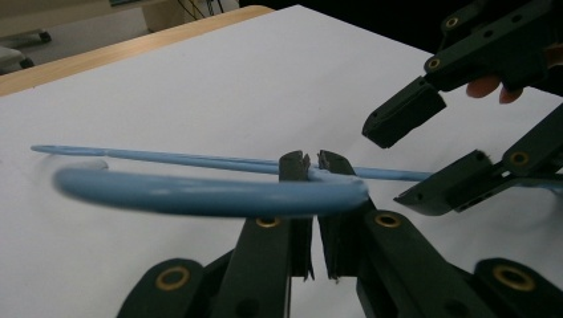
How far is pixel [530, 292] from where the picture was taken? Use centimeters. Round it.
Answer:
5 cm
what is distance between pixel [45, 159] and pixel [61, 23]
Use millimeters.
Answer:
1213 mm
